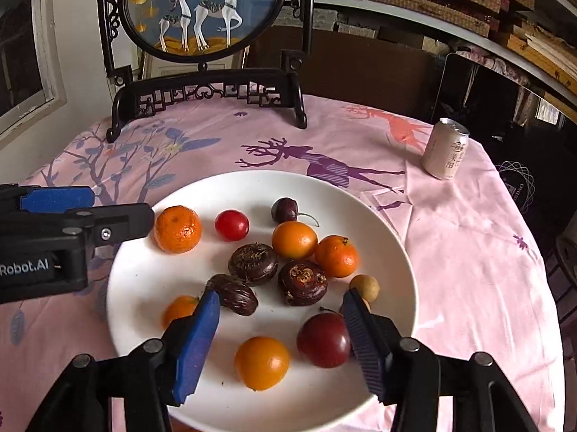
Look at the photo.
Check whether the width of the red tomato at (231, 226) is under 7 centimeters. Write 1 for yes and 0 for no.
1
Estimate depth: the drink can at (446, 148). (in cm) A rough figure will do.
34 centimeters.
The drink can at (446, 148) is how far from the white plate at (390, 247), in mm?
About 230 millimeters.
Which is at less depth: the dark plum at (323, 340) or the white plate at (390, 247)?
Pretty sure it's the dark plum.
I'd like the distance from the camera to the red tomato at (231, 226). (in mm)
The depth is 241 millimeters.
